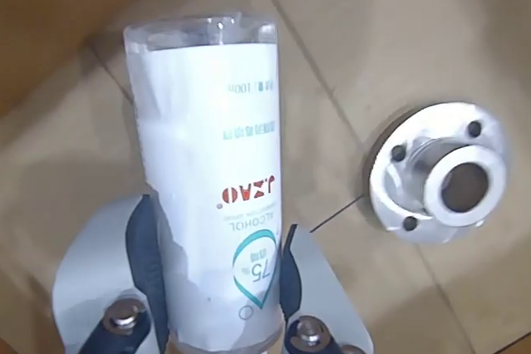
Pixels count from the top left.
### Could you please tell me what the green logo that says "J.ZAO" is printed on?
The logo is red, on a white label

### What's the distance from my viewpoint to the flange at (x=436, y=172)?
140 millimetres

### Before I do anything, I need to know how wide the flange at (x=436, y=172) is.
49 millimetres

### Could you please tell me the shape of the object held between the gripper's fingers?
Cylindrical, like a bottle

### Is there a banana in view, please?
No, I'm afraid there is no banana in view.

